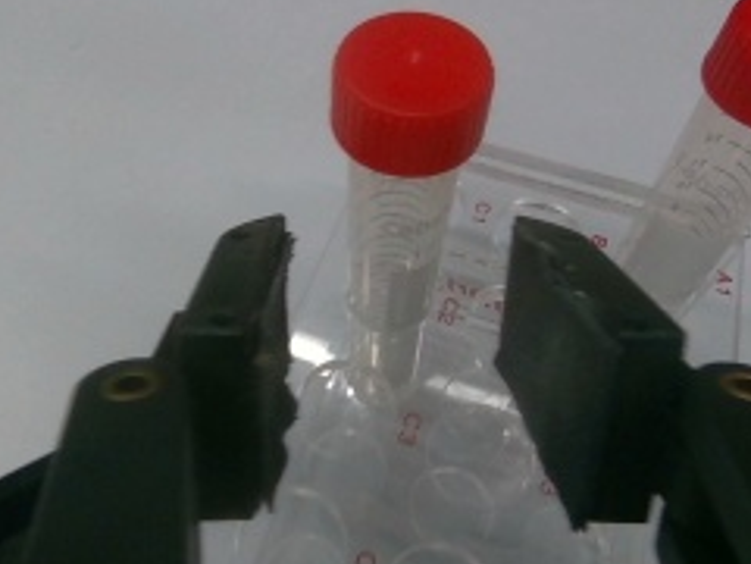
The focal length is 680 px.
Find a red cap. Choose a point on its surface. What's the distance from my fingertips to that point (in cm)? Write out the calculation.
Where the fingertips would meet: at (384, 277), depth: about 11.2 cm
Red cap: at (411, 70), depth: about 8.5 cm
Forward = object depth - fingertip depth = 8.5 - 11.2 = -2.7 cm
Right of the fingertips: about 0.1 cm
Down from the fingertips: about -2.7 cm
Straight-line distance = sqrt(forward^2 + right^2 + down^2) = sqrt((-2.7)^2 + 0.1^2 + (-2.7)^2) = 3.8 cm
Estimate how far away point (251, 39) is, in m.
0.28
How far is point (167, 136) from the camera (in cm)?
25.0
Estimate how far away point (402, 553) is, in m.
0.16
